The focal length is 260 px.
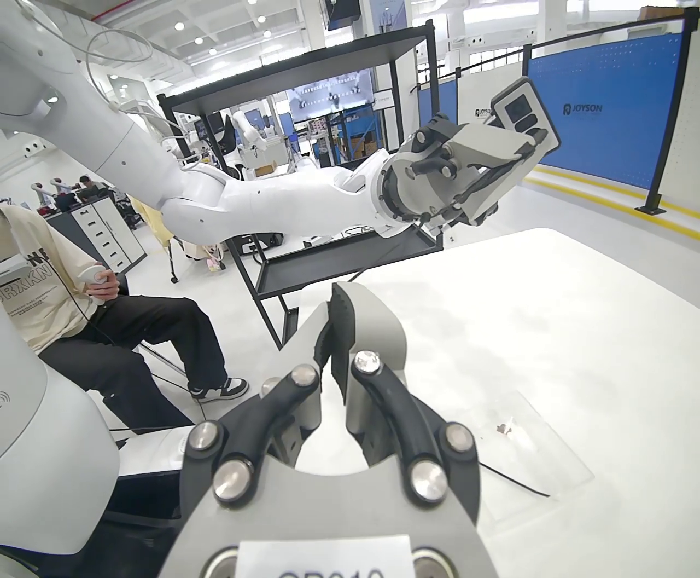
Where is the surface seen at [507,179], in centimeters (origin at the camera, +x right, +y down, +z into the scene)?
(9.7, -6.4, 14.8)

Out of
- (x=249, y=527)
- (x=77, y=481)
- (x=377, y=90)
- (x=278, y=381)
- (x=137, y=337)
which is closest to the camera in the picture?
(x=249, y=527)

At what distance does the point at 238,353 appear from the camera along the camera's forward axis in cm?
123.3

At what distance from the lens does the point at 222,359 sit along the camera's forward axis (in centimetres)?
99.0

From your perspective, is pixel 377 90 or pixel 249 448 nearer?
pixel 249 448

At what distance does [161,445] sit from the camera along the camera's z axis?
24.43 inches

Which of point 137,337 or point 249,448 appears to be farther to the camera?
point 137,337

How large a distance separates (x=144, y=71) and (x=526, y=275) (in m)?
5.631

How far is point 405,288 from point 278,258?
0.744m

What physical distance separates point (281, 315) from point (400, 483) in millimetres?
1354

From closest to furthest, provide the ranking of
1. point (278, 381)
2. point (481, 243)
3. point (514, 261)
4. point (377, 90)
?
point (278, 381) → point (514, 261) → point (481, 243) → point (377, 90)

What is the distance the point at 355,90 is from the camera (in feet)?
8.684

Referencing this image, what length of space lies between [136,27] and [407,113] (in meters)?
3.718

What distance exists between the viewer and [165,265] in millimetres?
2362

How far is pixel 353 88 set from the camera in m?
2.639

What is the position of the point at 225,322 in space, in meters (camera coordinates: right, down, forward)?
(-0.636, 0.182, 1.465)

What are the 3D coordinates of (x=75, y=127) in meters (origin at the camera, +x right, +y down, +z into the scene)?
(-0.340, -0.211, 0.312)

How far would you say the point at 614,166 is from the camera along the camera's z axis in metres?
1.600

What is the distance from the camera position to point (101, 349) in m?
0.698

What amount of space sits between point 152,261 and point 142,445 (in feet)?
7.750

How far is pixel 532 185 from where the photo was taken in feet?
7.134

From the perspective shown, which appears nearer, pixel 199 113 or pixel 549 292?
pixel 549 292

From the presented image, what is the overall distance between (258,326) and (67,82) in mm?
1183
